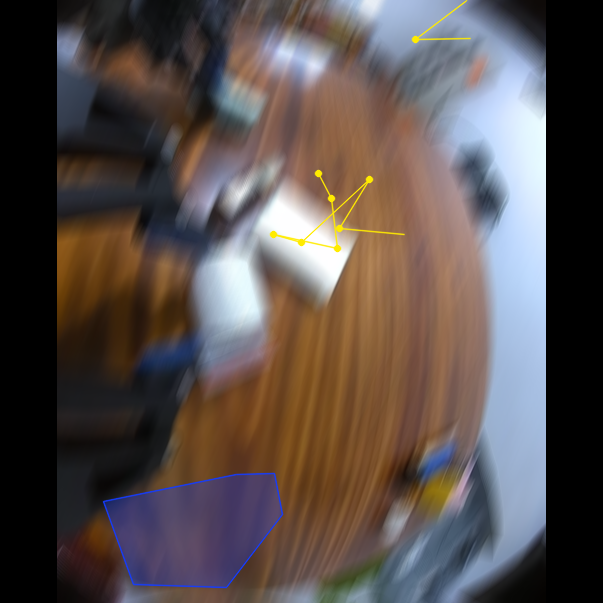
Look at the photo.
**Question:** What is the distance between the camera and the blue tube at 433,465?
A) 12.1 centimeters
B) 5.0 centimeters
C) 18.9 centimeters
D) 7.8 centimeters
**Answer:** C)

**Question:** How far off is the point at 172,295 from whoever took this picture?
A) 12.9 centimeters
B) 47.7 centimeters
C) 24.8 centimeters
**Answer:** A)

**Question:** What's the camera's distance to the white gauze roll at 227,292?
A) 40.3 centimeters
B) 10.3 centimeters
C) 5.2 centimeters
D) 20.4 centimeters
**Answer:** B)

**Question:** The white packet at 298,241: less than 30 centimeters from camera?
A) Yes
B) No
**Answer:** A)

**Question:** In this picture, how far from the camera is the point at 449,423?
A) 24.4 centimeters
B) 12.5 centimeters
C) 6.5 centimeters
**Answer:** A)

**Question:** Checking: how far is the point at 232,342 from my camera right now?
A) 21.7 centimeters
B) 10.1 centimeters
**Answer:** B)

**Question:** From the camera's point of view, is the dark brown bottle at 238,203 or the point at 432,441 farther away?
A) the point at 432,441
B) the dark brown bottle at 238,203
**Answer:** A)

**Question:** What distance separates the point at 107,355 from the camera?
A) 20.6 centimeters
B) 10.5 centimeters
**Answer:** B)

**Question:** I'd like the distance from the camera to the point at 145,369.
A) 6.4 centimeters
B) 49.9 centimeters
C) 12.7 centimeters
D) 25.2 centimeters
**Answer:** A)

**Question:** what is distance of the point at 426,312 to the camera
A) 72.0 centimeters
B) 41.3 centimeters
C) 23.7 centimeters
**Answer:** C)

